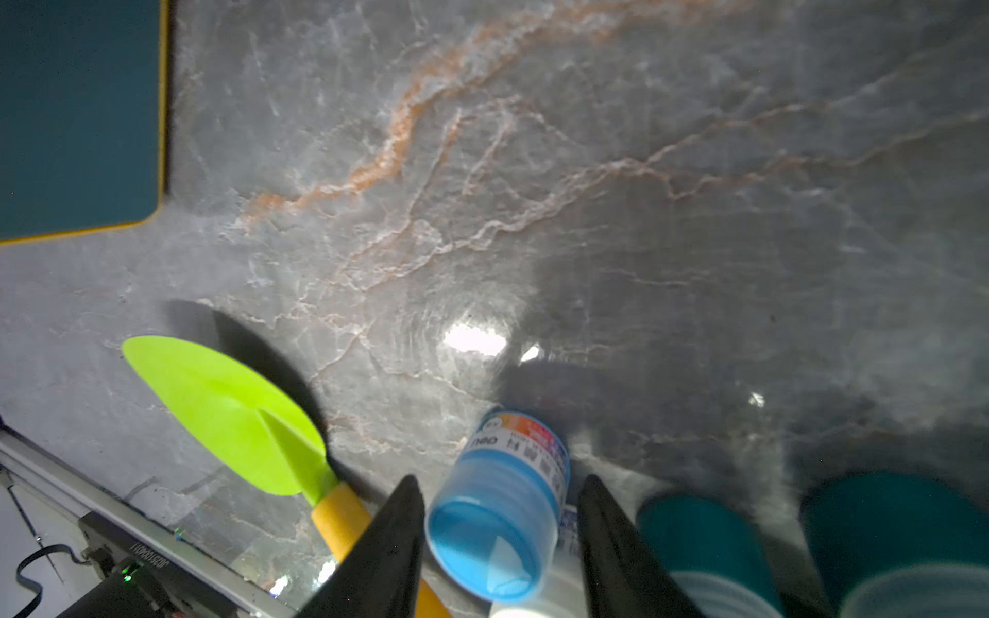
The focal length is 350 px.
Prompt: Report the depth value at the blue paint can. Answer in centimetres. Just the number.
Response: 8.3

